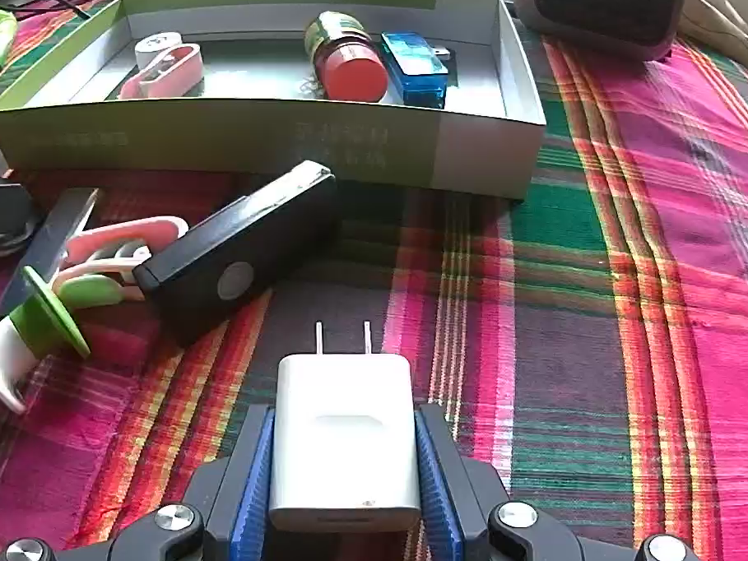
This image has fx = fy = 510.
The real-world width of the white charger at (344, 414) is close to three centimetres.
Out of the plaid cloth at (682, 340) and the white charger at (344, 414), closest to the camera is the white charger.
The direct distance between the white charger at (344, 414) and the plaid cloth at (682, 340) works out to twelve centimetres.
